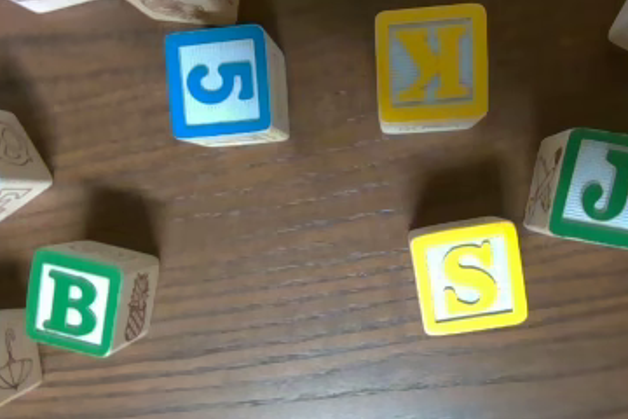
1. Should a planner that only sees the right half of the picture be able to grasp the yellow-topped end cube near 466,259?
yes
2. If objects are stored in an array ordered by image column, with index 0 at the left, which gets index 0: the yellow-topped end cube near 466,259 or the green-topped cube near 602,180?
the yellow-topped end cube
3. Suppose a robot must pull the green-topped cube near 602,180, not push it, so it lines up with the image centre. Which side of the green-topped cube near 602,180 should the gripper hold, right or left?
left
